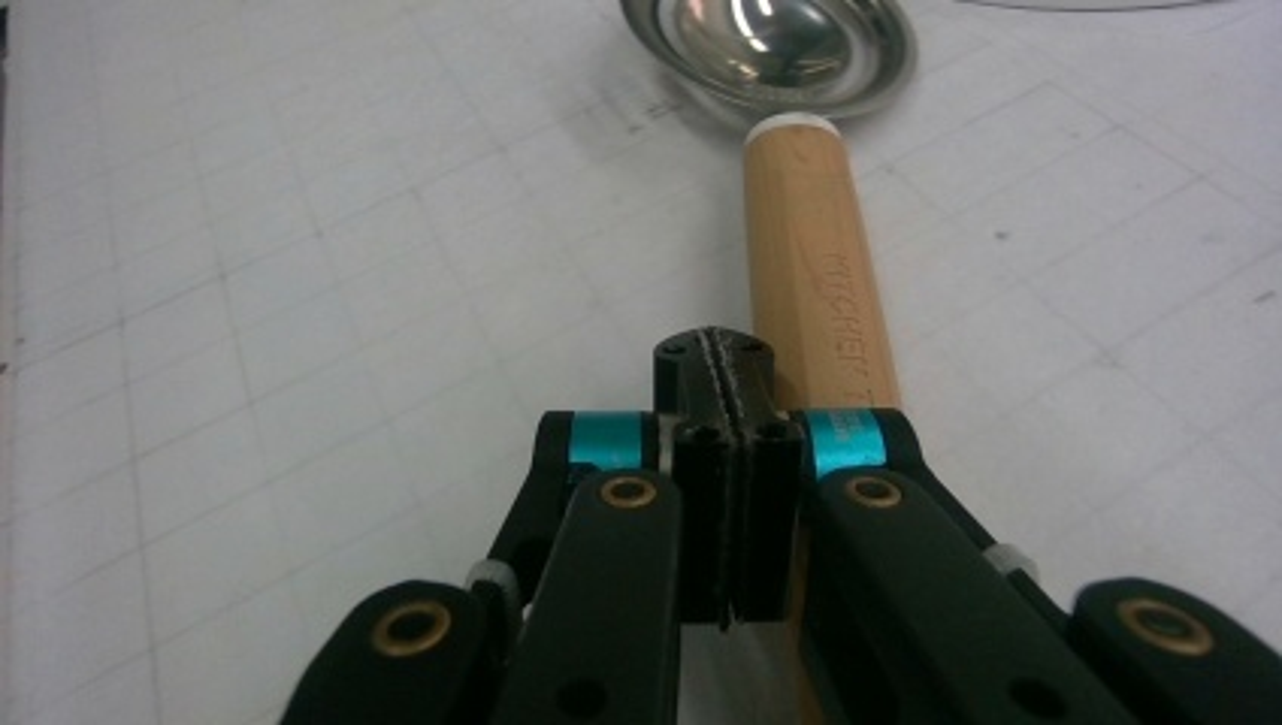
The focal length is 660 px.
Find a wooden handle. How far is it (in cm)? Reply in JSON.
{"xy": [817, 306], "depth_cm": 10.1}
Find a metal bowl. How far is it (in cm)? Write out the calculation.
Pixel: (817, 55)
Edges: (660, 58), (914, 58)
Apparent size = 914 - 660 = 254 px
True size ~ 6.2 cm
Depth = focal length * true size / apparent size = 660 * 6.2 / 254 = 16.1 cm
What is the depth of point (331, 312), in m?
0.141
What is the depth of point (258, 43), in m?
0.203
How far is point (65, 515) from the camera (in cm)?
12.3
